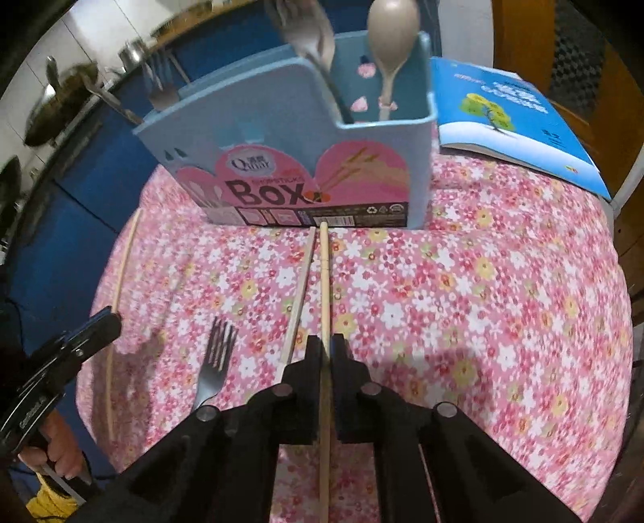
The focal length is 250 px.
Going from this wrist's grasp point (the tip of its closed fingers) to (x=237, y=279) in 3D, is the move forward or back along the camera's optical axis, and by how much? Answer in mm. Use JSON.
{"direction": "forward", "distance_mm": 37}

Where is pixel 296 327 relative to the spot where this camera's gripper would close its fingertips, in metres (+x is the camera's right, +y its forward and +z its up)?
(-0.017, 0.012, 0.009)

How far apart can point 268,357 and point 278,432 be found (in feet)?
0.248

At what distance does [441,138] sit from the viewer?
0.528 feet

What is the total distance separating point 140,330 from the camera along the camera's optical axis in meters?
0.179

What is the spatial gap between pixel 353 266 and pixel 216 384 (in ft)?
0.380

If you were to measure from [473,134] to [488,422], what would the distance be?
0.204m

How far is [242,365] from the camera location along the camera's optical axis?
5.51 inches

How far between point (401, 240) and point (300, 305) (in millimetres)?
72

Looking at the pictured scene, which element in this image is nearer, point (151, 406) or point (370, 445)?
point (370, 445)

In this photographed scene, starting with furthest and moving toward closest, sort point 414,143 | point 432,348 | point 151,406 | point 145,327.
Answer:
point 145,327 → point 151,406 → point 432,348 → point 414,143

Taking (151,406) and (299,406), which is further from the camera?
(151,406)

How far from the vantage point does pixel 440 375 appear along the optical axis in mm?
109

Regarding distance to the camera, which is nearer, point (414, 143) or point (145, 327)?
point (414, 143)

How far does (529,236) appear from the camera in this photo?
0.425 feet

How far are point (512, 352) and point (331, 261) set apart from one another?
121mm

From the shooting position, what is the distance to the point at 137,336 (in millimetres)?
177

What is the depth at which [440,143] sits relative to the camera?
16.5 centimetres

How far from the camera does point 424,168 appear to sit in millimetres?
112

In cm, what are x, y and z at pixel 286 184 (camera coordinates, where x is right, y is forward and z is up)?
(-2.0, 13.2, 5.5)

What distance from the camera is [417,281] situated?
0.432 ft

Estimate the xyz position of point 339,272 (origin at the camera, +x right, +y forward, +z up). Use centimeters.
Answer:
(1.0, 14.8, 0.4)

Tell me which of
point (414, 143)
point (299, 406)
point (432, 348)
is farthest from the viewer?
point (432, 348)

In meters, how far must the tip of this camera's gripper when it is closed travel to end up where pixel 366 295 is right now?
0.038

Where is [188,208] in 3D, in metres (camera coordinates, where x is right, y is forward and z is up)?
(-0.151, 0.241, 0.080)

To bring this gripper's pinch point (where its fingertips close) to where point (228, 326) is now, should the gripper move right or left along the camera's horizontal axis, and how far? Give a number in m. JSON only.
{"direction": "left", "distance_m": 0.063}
